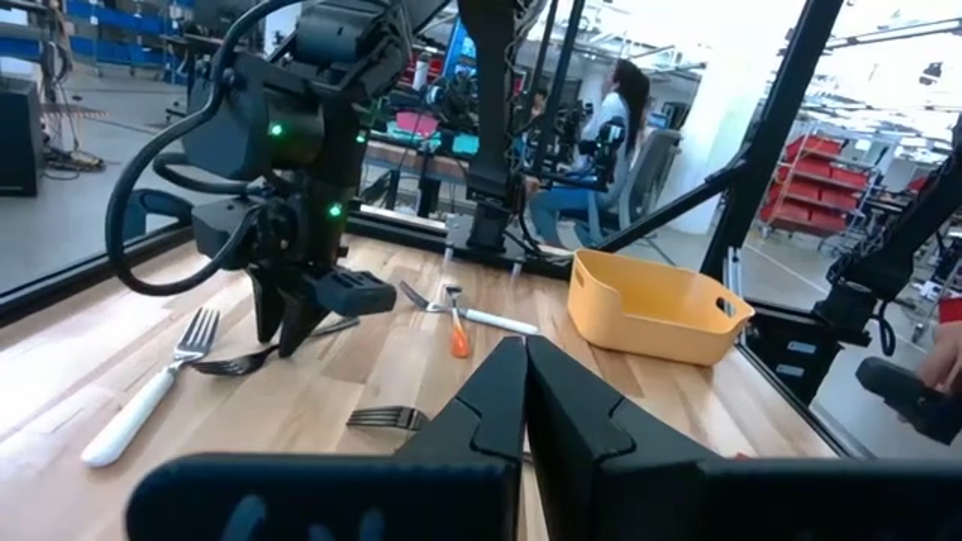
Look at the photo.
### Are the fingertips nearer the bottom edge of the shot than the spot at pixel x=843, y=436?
No.

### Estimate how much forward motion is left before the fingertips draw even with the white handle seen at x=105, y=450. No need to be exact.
Approximately 0.13 m.

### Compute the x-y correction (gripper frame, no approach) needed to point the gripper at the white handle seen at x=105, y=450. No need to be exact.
The gripper should go 0.23 m to the left and 0.14 m down.

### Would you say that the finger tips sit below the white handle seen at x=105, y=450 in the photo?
No.

